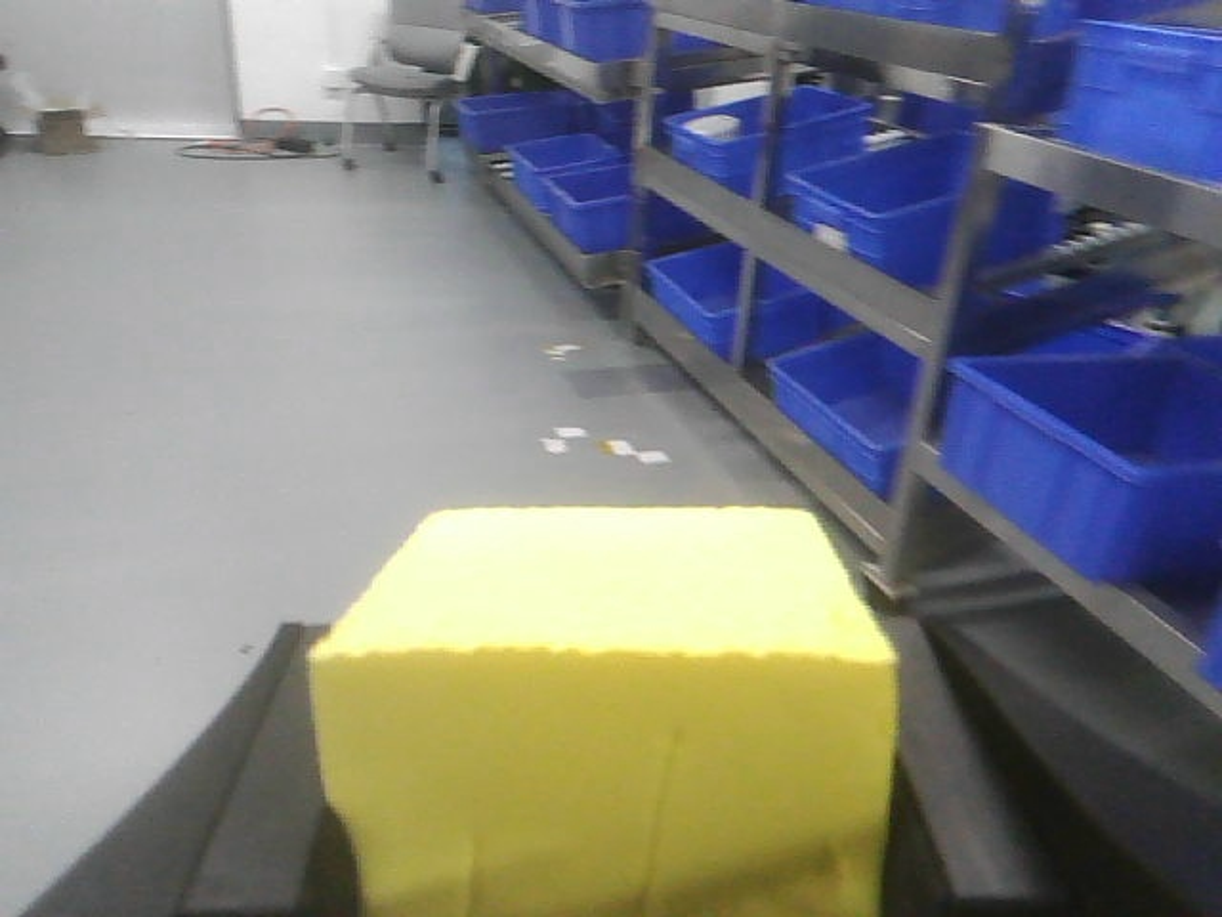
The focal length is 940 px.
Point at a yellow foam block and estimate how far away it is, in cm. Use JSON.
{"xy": [602, 650], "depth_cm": 7.9}
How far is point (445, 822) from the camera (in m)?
0.08
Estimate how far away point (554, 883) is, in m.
0.09
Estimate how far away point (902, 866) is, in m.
0.09
